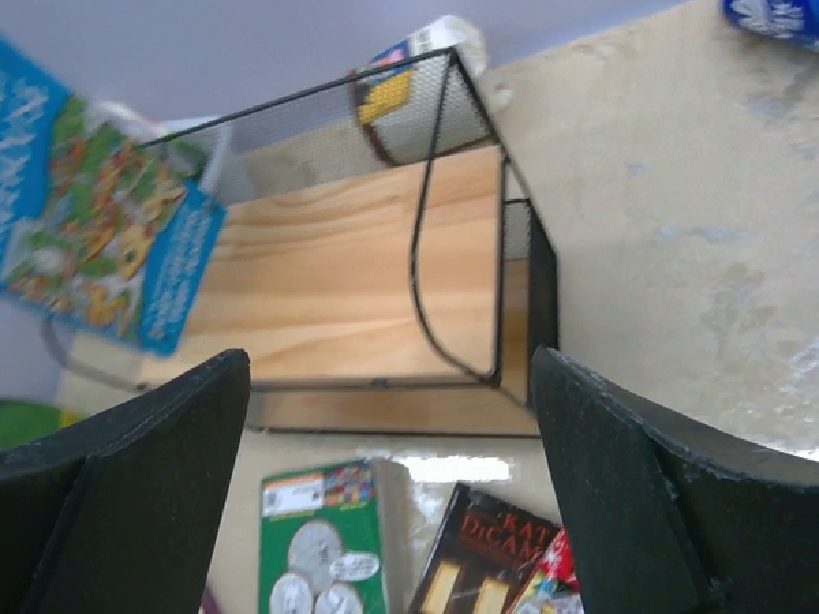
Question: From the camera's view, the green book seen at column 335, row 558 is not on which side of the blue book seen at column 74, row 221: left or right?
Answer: left

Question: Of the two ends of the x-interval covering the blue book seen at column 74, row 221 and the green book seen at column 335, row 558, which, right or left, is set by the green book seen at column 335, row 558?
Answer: right

